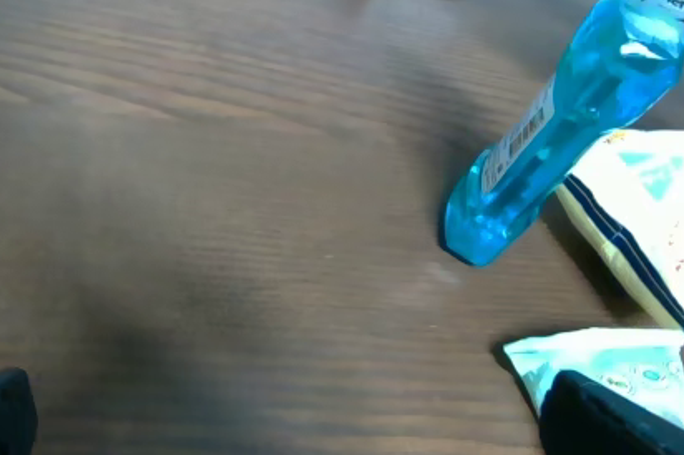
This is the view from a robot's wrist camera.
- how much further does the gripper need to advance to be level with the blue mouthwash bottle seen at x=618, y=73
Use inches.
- 4.9 inches.
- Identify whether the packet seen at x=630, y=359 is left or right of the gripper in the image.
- Right.
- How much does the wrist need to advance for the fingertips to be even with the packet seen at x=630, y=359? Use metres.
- 0.107 metres.
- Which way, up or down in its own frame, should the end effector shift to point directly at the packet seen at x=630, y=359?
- Down.
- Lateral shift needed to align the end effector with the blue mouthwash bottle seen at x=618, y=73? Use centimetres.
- Right 12.1 centimetres.
